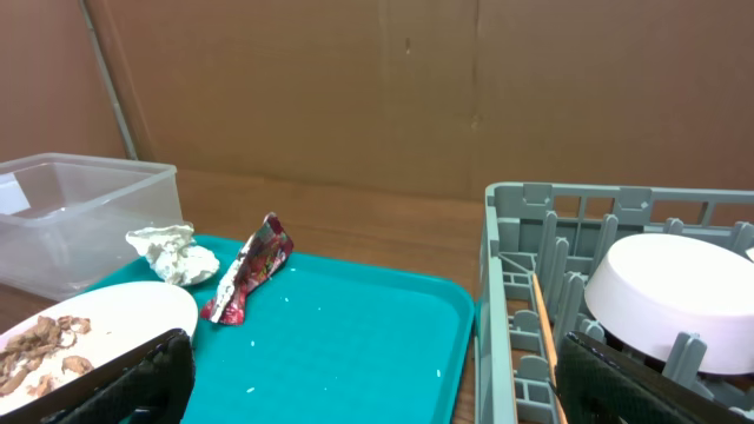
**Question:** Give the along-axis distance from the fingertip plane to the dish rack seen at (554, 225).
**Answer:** 27.8 cm

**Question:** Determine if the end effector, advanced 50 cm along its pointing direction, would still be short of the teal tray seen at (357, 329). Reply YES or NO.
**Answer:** NO

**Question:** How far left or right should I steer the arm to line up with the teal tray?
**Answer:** Left 1.7 cm

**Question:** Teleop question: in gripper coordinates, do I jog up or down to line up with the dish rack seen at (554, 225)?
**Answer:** Down

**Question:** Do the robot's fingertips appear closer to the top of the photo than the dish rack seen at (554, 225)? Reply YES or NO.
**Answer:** NO

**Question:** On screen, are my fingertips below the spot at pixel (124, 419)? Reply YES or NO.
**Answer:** NO

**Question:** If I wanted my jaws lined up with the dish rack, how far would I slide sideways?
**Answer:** Right 18.3 cm

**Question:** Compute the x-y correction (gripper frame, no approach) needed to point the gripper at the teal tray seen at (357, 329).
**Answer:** Left 1.7 cm, down 18.5 cm

